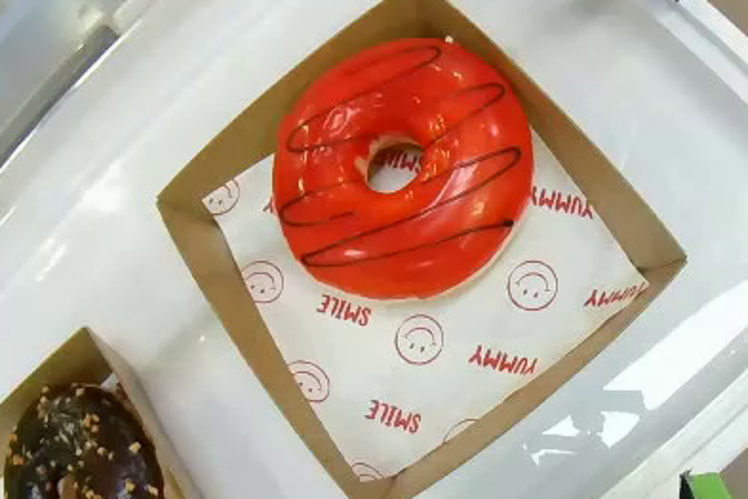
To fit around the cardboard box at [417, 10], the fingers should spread 14 cm.
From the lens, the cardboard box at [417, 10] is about 24 cm away.
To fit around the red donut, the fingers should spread 9 cm.
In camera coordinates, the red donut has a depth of 22 cm.
